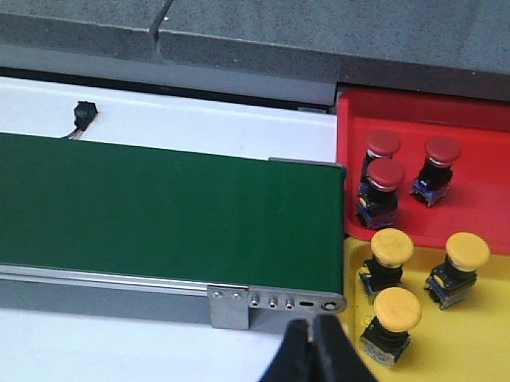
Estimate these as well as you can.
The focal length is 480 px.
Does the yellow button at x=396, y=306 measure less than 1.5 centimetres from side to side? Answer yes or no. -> no
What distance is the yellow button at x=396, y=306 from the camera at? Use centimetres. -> 38.2 centimetres
